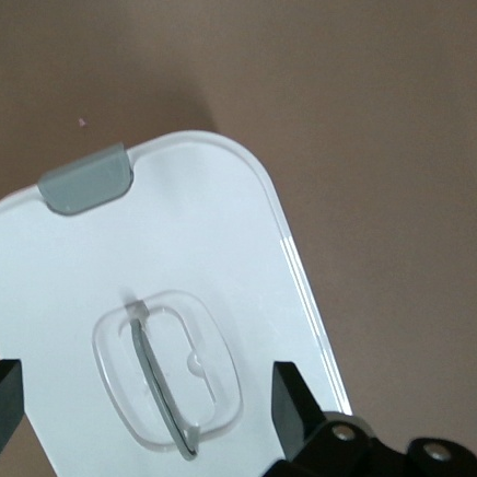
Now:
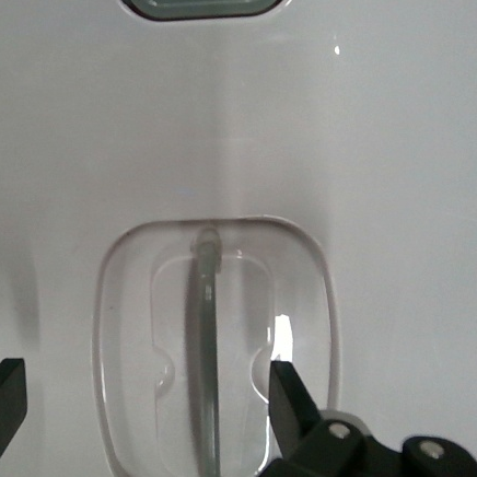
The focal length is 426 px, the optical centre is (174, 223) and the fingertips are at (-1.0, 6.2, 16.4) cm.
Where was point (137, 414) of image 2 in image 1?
[139, 408]
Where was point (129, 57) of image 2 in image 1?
[66, 236]
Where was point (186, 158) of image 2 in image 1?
[114, 275]
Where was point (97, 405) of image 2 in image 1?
[116, 410]
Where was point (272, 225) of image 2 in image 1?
[170, 292]
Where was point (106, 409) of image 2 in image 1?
[122, 411]
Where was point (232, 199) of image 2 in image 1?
[144, 287]
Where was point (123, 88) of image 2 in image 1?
[69, 252]
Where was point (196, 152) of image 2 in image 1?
[118, 270]
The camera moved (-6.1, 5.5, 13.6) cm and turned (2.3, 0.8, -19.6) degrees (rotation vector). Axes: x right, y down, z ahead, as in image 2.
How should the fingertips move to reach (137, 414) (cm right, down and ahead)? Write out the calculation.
Same point in image 1: (139, 408)
Lens distortion: small
With the camera's turn undone = (139, 408) rotated by (-2.3, -0.8, 19.6) degrees = (68, 405)
Parallax in x = 68 − 137 = -69 px
Pixels from centre = 68 − 174 = -106 px
Depth = (focal length × move right − pixels from centre × move ahead) / parallax = (426 × (-6.1) − (-106) × 13.6) / (-69) = (-2598.6 − (-1441.6)) / (-69) = -1157 / (-69) = 16.8 cm
Right of the camera = (x − centre x) × depth / focal length = (137 − 174) × 16.8 / 426 = -1.5 cm
Down from the camera = (y − centre y) × depth / focal length = (414 − 223) × 16.8 / 426 = 7.5 cm
Offset = (right, down, depth) − fingertips = (-1.5, 7.5, 16.8) − (-1.0, 6.2, 16.4) = (-0.5, 1.3, 0.4) cm
Would the fingertips close on that exact spot? maybe
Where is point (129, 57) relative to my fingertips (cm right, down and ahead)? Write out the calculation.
Same point in image 1: (66, 236)
Lens distortion: small
With the camera's turn undone = (66, 236) rotated by (-2.3, -0.8, 19.6) degrees = (59, 215)
Parallax in y = 215 − 57 = 158 px
Pixels from centre = 215 − 223 = -8 px
Depth = (focal length × move down − pixels from centre × move ahead) / parallax = (426 × 5.5 − (-8) × 13.6) / 158 = (2343 − (-108.8)) / 158 = 2451.8 / 158 = 15.5 cm
Right of the camera = (x − centre x) × depth / focal length = (129 − 174) × 15.5 / 426 = -1.6 cm
Down from the camera = (y − centre y) × depth / focal length = (57 − 223) × 15.5 / 426 = -6.0 cm
Offset = (right, down, depth) − fingertips = (-1.6, -6.0, 15.5) − (-1.0, 6.2, 16.4) = (-0.6, -12.2, -0.9) cm
Would the fingertips close on that exact spot? no
